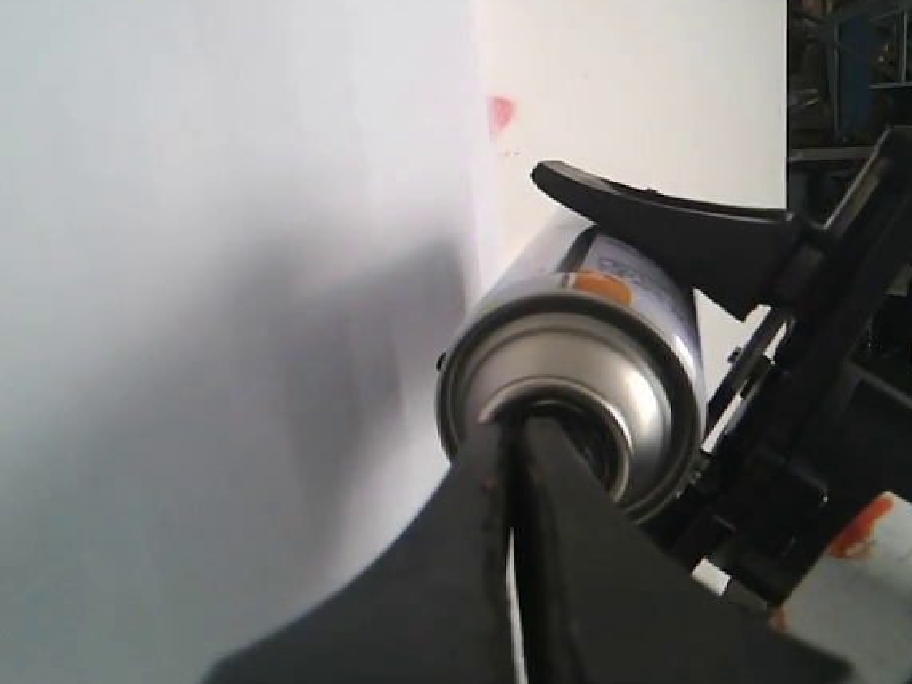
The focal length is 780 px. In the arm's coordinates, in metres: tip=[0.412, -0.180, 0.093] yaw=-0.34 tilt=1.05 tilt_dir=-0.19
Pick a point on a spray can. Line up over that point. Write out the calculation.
Spray can: at (583, 336)
Where the gripper would land: (61, 382)
Gap right in the image ~ 0.033 m
Gap up in the image ~ 0.019 m
Image right, in the arm's axes = (cos(yaw), sin(yaw)) = (cos(-0.34), sin(-0.34)) = (0.943, -0.333)
Image up, in the arm's axes = (-sin(yaw), cos(yaw)) = (0.333, 0.943)
Move = gap right * image right + gap up * image up = 0.033 * (0.943, -0.333) + 0.019 * (0.333, 0.943) = (0.037, 0.007) m
Goal = tip + move = (0.412, -0.180) + (0.037, 0.007) = (0.449, -0.173) m
Length of the move = sqrt(0.037**2 + 0.007**2) = 0.038 m
Lined up already (within 0.02 m)? 0.038 >= 0.02, so no
